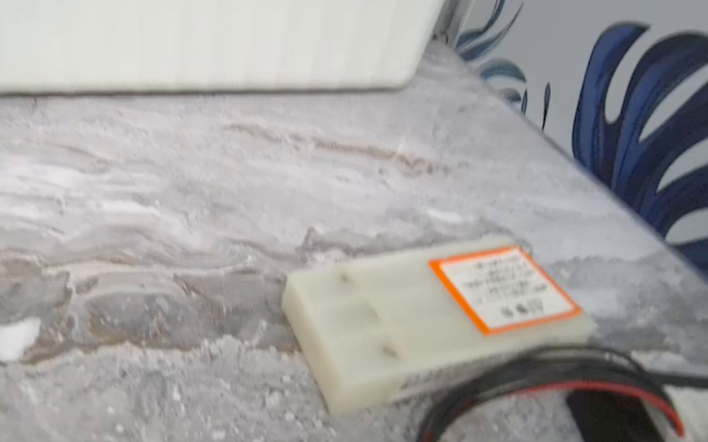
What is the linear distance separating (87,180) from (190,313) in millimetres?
95

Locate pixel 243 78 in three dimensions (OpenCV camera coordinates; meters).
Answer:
(-0.068, -0.080, 0.294)

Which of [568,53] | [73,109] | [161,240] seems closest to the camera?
[161,240]

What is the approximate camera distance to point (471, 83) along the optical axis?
40.7 centimetres

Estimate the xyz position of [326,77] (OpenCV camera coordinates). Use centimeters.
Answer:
(-2.1, -8.1, 31.6)

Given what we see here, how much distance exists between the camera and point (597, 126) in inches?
13.97

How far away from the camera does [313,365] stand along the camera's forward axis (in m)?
0.166

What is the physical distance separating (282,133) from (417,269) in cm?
13.0

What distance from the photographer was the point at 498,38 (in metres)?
0.417

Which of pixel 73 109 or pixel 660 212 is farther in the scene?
pixel 660 212

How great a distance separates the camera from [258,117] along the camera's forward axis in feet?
0.973

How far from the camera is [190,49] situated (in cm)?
26.8

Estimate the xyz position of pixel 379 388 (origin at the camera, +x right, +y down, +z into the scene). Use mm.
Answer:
(7, 50, 157)

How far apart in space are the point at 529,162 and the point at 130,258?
0.241 meters

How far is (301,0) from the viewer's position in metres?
0.275

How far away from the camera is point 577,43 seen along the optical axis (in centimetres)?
36.5

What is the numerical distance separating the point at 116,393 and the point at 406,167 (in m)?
0.198

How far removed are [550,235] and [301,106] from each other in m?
0.153

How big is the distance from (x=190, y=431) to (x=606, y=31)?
0.324 metres

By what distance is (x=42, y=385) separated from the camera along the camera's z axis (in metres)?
0.132

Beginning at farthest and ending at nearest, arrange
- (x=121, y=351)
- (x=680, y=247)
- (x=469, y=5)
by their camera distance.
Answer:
(x=469, y=5)
(x=680, y=247)
(x=121, y=351)

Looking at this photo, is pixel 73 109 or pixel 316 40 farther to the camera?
pixel 316 40

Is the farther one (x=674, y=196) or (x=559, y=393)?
(x=674, y=196)
